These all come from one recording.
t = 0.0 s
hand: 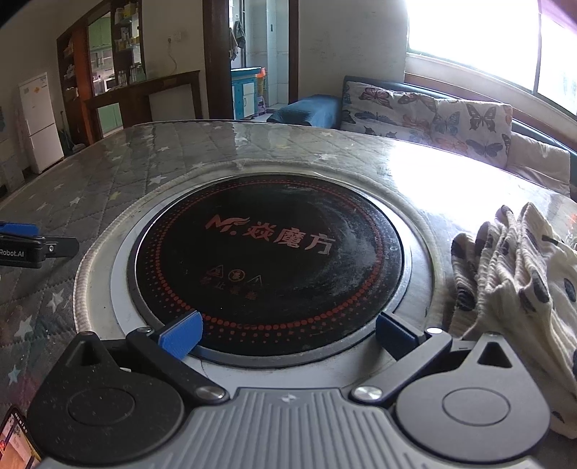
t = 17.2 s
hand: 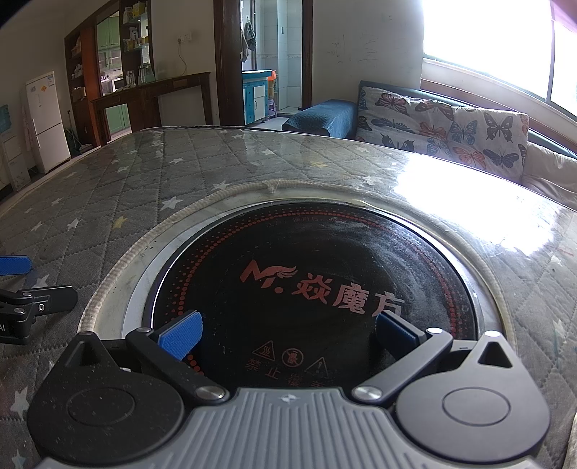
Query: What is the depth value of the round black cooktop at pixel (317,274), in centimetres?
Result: 19.6 cm
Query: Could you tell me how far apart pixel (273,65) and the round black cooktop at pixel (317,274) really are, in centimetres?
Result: 429.1 cm
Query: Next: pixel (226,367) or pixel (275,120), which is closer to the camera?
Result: pixel (226,367)
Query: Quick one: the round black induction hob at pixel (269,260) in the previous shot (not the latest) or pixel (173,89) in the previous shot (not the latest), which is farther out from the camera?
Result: pixel (173,89) in the previous shot (not the latest)
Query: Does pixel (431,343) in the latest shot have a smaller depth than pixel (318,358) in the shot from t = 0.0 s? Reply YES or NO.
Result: YES
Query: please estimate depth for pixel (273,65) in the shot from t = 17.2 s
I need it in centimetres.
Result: 337.1 cm
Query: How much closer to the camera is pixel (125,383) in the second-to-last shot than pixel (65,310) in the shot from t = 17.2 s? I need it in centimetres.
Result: 10.0 cm
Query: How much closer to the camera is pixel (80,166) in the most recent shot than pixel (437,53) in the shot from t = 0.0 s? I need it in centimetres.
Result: 125.0 cm
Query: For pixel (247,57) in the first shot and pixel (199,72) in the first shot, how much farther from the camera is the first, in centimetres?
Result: 137.8 cm
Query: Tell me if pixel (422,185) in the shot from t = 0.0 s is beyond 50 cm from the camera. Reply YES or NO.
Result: NO
